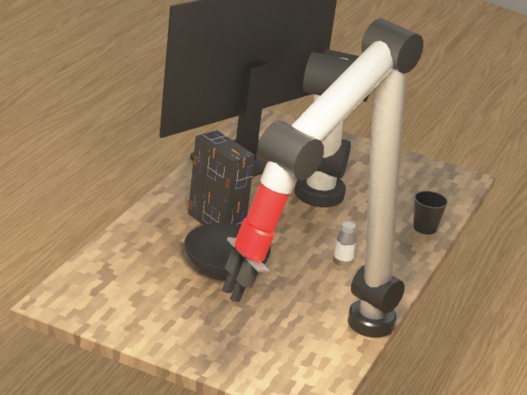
lens-to-cup at pixel (428, 211) distance = 307 cm
the spot at (464, 327) distance to camera = 400 cm
how much farther the monitor at pixel (239, 62) is than the spot at (363, 330) = 45 cm
camera-to-bottle at pixel (345, 245) distance = 291 cm
closer to camera (the box at pixel (220, 179) vs the spot at (255, 231)) = the spot at (255, 231)
the spot at (331, 200) depth = 316 cm
the spot at (239, 197) distance from lens = 295 cm
the spot at (465, 364) distance from viewpoint = 383 cm
